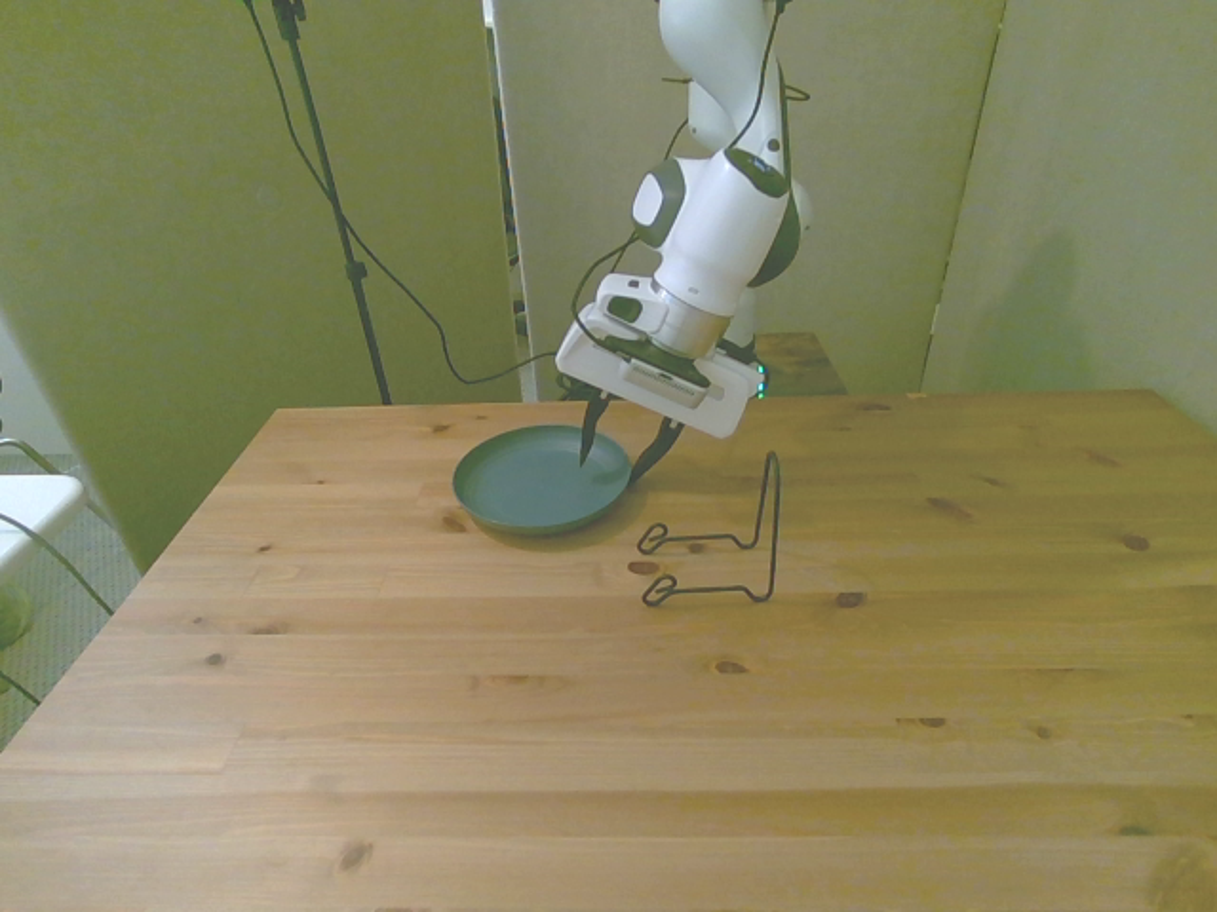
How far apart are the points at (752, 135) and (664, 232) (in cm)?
19.6
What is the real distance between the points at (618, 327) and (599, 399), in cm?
8.9
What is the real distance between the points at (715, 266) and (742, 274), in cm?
2.8
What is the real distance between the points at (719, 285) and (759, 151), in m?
0.214
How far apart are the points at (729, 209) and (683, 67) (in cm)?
26.9
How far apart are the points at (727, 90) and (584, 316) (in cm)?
31.3
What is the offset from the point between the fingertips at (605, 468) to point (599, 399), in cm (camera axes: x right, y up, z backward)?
-0.6, 7.2, 5.4
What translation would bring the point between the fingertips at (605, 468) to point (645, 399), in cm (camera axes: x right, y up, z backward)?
4.1, 7.1, 6.6
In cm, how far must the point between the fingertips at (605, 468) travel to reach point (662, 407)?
10.7
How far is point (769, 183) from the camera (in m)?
0.632
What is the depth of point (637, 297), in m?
0.692
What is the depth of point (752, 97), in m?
0.781
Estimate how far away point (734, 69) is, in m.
0.768
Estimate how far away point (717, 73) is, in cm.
78.0
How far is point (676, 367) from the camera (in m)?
0.735
